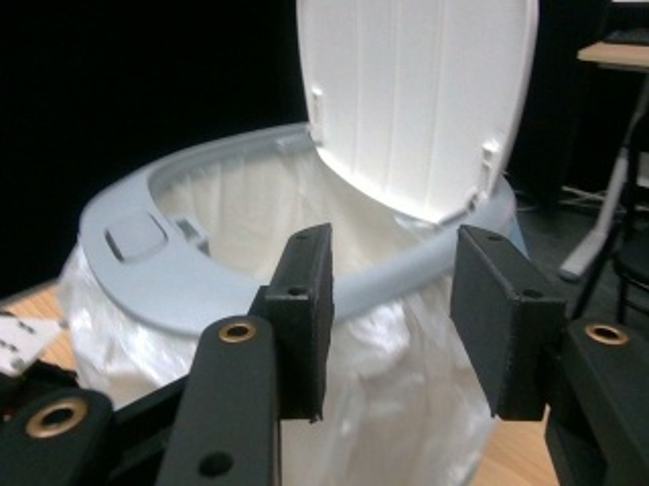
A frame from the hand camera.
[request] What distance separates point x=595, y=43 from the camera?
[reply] 131.6 cm
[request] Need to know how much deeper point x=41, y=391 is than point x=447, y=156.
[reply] 14.2 cm
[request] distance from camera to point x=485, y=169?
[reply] 20.7 cm
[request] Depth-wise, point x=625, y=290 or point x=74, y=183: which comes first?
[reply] Point x=625, y=290
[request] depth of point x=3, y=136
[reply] 119.7 cm
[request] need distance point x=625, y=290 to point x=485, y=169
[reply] 119.8 cm
